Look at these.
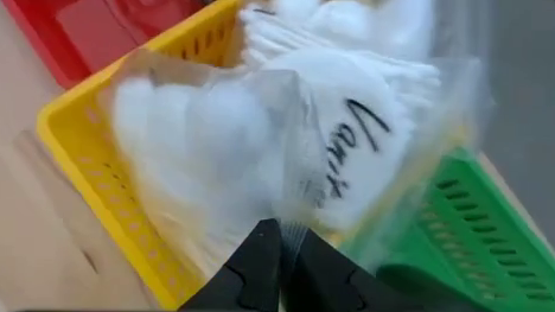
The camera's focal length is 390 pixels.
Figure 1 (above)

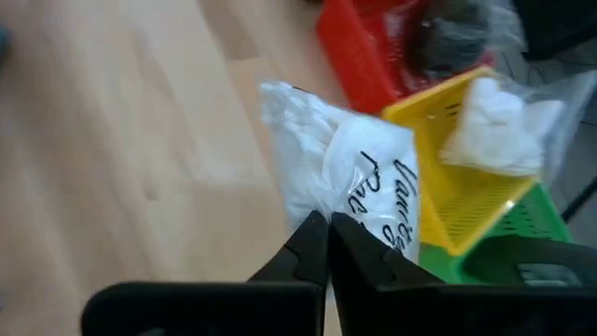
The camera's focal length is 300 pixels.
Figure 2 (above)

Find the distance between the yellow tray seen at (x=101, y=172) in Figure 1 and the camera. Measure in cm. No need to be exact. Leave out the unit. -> 15
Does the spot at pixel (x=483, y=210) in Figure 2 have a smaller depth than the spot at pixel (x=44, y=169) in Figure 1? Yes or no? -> No
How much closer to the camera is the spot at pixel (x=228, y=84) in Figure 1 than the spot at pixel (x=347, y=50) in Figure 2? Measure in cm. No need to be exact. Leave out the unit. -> 11
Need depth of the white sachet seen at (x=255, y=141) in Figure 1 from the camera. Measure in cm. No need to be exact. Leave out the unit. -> 13
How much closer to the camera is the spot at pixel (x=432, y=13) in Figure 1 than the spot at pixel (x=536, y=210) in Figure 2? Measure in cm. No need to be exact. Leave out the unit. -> 12
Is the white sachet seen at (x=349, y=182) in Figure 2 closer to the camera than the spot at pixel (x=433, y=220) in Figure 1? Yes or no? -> Yes
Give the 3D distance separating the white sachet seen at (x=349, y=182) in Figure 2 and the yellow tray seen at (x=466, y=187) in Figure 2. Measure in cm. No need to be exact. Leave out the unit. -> 24
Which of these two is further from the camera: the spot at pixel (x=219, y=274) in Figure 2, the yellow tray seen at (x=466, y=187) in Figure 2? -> yellow tray seen at (x=466, y=187) in Figure 2
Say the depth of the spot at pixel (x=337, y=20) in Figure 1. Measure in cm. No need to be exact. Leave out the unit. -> 17
